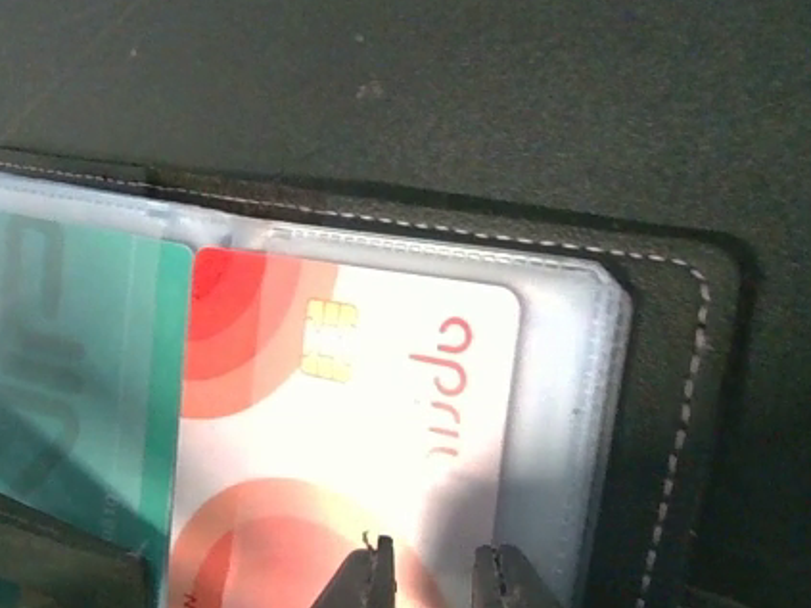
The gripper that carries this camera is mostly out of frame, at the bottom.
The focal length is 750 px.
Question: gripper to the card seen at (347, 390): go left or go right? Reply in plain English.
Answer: To line up with the card seen at (347, 390), the gripper must shift left.

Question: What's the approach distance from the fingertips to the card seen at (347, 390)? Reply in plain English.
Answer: The approach-axis offset between the TCP and the card seen at (347, 390) is 1.8 cm.

